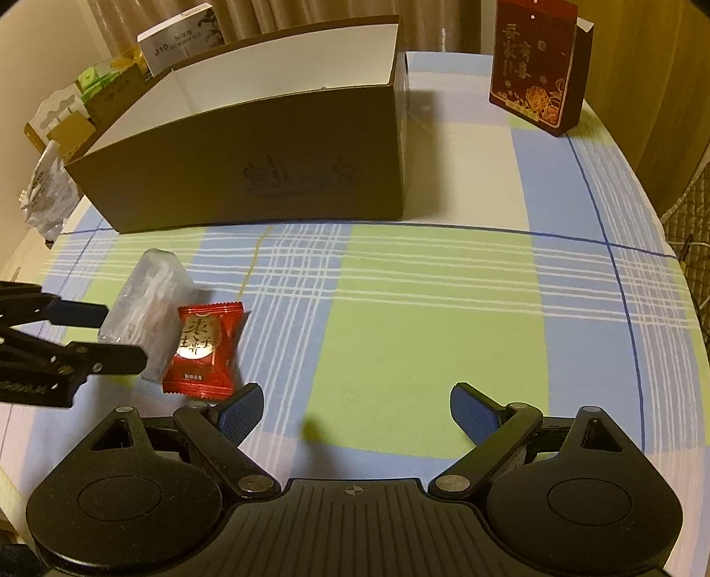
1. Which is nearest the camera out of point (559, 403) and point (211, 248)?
Of point (559, 403) and point (211, 248), nearest the camera position is point (559, 403).
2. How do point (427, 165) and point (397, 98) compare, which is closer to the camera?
Of point (397, 98) and point (427, 165), the one nearer the lens is point (397, 98).
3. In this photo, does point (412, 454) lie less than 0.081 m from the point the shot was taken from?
No
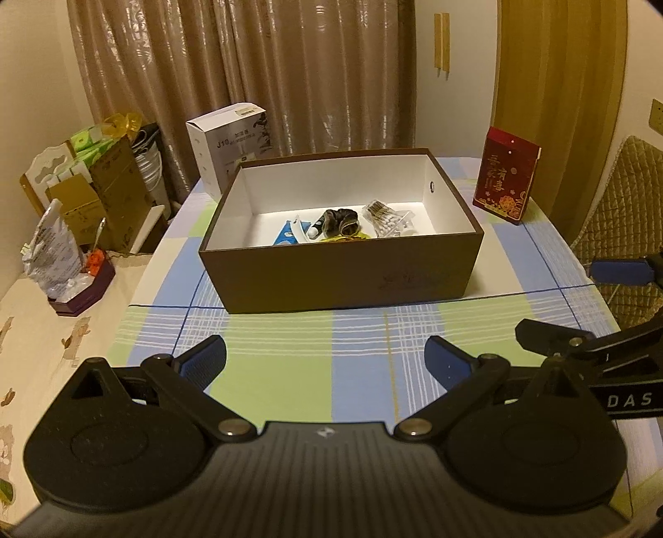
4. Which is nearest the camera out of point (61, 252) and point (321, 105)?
Of point (61, 252) and point (321, 105), nearest the camera position is point (61, 252).
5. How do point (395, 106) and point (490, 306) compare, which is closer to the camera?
Of point (490, 306) and point (395, 106), the one nearer the lens is point (490, 306).
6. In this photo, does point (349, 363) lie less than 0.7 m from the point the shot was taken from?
Yes
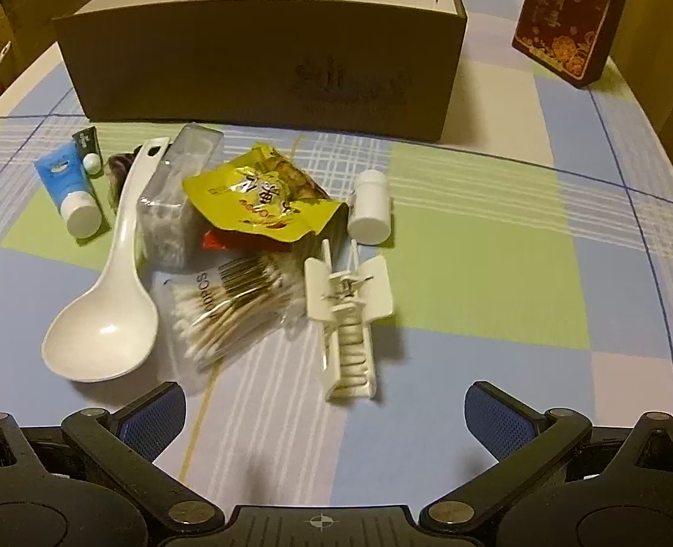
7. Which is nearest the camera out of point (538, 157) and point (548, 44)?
Of point (538, 157) and point (548, 44), nearest the camera position is point (538, 157).
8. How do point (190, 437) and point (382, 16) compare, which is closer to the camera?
Of point (382, 16) and point (190, 437), the one nearer the lens is point (190, 437).
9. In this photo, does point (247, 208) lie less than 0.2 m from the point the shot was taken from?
No
